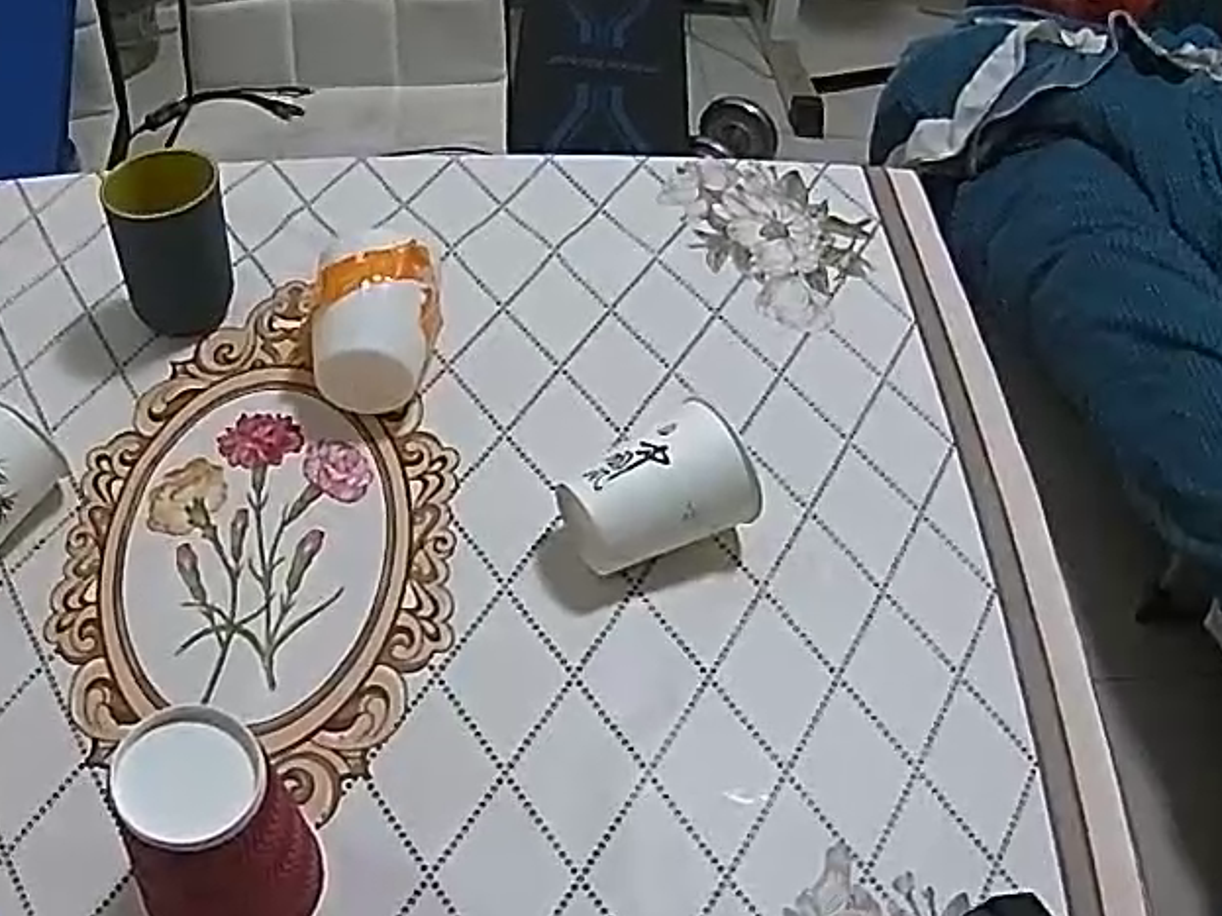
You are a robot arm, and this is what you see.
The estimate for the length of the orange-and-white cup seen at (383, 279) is 4.2 inches.
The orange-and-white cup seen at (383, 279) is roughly 2.9 inches across.
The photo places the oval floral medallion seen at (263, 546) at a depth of 25.9 inches.
